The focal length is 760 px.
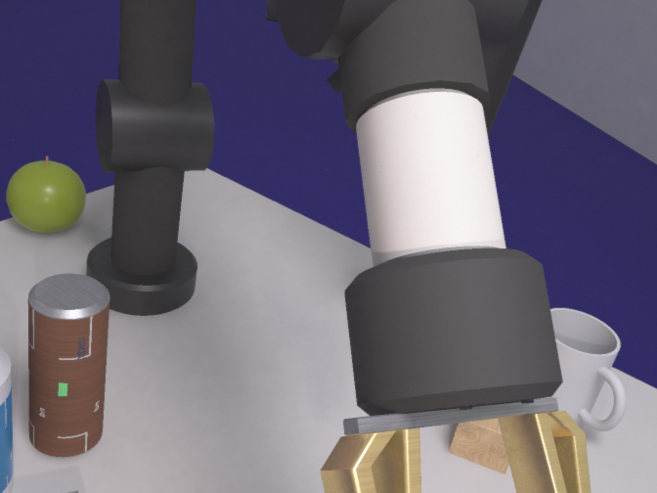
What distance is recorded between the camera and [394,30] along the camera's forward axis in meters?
0.307

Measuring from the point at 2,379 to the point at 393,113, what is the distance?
31.6 centimetres

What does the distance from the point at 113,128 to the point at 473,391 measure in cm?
46.7

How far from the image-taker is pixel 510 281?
0.277 m

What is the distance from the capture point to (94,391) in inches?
21.66

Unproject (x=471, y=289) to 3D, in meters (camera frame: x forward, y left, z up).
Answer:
(0.271, -0.051, -0.015)

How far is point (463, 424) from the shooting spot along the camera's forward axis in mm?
632

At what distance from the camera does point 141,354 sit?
2.259 feet

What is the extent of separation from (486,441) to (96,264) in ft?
1.302

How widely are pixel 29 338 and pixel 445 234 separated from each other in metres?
0.350

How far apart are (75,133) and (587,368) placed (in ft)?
7.924

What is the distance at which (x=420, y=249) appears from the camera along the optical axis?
0.290 metres

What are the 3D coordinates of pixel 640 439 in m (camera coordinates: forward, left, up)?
(0.713, -0.293, -0.181)

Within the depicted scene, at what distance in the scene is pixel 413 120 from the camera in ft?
0.987

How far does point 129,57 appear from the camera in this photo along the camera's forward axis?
0.648 meters

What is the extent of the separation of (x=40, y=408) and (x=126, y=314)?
0.198 m

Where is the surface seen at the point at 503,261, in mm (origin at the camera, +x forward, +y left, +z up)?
(277, -64, -6)

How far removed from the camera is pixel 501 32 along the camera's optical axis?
34.1cm
